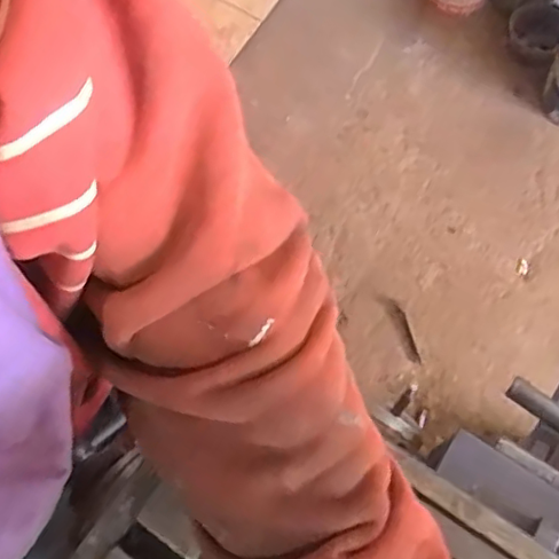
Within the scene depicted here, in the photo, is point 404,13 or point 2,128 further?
point 404,13

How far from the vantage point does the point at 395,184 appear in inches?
55.69

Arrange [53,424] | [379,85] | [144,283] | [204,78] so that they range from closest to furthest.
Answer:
[204,78], [144,283], [53,424], [379,85]

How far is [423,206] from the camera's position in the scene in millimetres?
1385

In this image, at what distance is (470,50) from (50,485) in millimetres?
1512

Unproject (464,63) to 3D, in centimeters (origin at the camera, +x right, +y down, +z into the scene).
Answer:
(42.1, -49.0, 146.3)

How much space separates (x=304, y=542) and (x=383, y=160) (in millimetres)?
1251

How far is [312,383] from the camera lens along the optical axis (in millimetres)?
261

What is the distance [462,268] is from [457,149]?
0.265 metres

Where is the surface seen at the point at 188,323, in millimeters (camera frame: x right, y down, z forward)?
(-36, 18, 267)

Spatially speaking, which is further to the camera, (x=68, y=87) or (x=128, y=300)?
(x=128, y=300)

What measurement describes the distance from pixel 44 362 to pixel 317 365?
0.103 m

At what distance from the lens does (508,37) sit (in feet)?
4.919

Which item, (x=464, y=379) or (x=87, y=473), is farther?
(x=464, y=379)

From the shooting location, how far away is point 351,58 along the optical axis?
1.503 metres

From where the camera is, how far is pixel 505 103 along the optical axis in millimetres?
1420

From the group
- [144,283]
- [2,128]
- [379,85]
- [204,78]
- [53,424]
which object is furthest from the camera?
[379,85]

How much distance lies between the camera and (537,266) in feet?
4.412

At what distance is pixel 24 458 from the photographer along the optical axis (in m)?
0.272

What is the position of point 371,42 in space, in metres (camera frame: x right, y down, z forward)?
(0.216, -0.548, 1.506)

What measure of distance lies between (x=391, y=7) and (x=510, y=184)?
1.863 feet

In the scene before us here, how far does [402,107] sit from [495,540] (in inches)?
47.17

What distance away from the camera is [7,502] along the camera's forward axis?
25.8 cm
